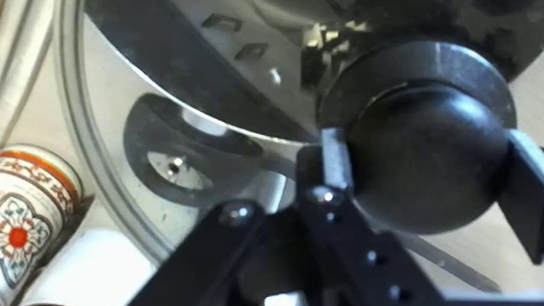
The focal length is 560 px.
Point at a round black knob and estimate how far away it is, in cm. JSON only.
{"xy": [426, 138], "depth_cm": 15.4}
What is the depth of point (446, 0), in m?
0.203
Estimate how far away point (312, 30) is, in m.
0.212
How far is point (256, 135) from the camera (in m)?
0.232
